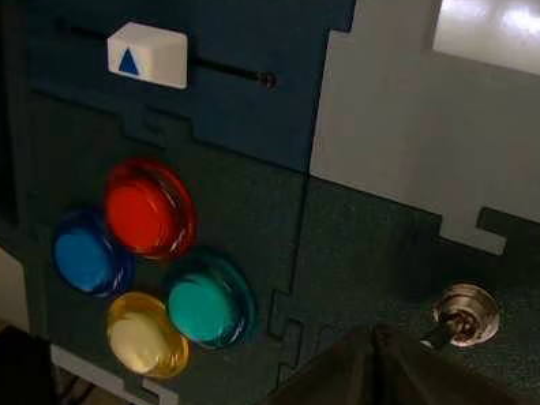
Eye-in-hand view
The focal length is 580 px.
Question: How wide is the top switch near (145, 48), so I know how far to open the claw?
Answer: 19 mm

Question: Where along the depth axis is the top switch near (145, 48), counting from the camera?
Answer: 143 mm

